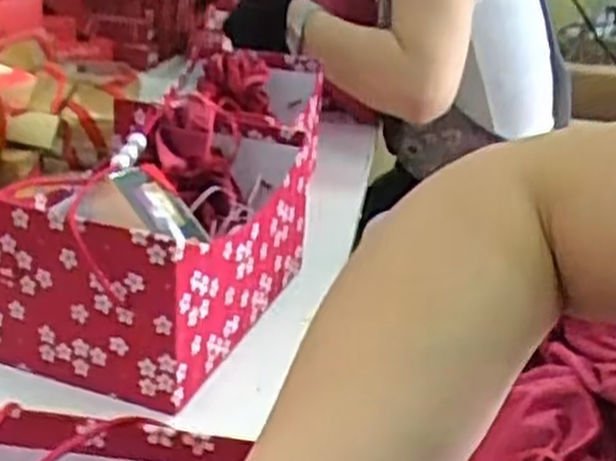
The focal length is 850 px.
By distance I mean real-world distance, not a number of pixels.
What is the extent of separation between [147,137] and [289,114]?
0.308 meters

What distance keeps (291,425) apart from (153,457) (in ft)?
0.303

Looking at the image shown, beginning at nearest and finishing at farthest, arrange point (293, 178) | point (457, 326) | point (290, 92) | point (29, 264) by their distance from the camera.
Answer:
point (457, 326) → point (29, 264) → point (293, 178) → point (290, 92)

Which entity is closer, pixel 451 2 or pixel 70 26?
pixel 451 2

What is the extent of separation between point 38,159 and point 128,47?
521 mm

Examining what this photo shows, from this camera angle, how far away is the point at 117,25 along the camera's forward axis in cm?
128.7

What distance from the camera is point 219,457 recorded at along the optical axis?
31.3 cm

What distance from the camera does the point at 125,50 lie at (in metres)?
1.261

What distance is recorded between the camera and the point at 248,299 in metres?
0.596

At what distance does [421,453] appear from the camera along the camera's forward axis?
9.71 inches

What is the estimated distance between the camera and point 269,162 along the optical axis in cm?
70.3

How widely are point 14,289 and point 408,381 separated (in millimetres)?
339

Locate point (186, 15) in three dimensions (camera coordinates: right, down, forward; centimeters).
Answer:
(-20.6, -36.3, 142.9)

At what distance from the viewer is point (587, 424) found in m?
0.523

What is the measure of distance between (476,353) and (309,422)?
58 mm

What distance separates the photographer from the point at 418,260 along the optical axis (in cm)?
29.2

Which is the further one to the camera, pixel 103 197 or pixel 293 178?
pixel 293 178

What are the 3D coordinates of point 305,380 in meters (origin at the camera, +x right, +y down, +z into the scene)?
(-0.001, 0.046, 0.259)

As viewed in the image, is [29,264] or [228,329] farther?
[228,329]

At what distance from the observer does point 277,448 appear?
9.47 inches

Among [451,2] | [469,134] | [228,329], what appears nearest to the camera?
[228,329]

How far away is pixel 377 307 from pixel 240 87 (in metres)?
0.632

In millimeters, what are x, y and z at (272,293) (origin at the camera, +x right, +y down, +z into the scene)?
(-27, 47, 640)
